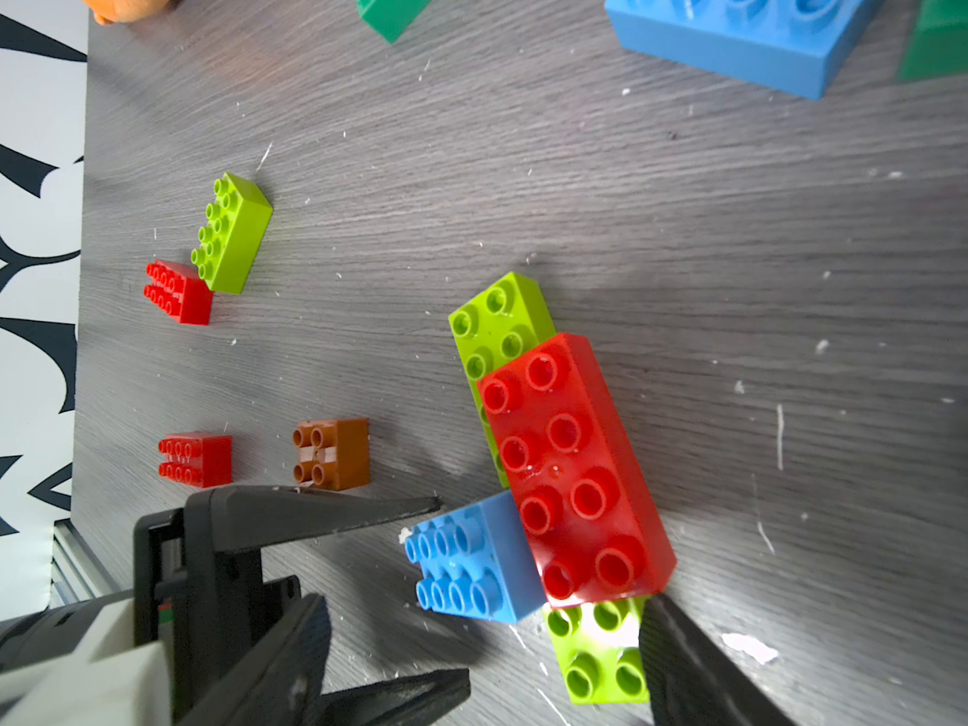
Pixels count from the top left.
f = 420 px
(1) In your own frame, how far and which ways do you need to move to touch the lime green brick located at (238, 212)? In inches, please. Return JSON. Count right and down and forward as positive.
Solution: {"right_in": -6.3, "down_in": -2.2, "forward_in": 8.3}
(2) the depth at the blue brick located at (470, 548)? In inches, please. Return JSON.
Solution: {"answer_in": 4.8}
